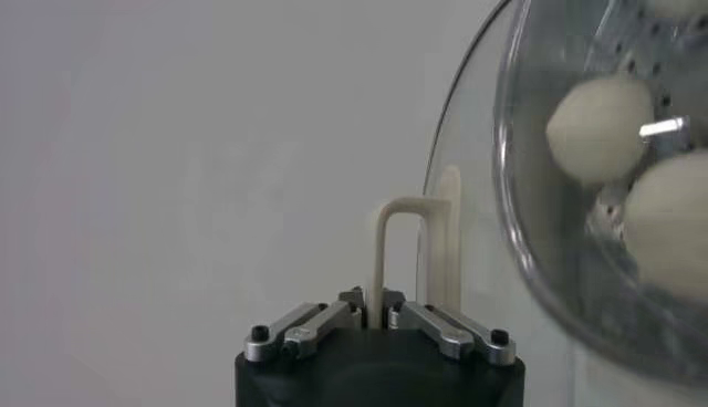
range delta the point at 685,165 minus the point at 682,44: -0.075 m
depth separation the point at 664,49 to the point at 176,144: 0.293 m
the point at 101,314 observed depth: 0.512 m
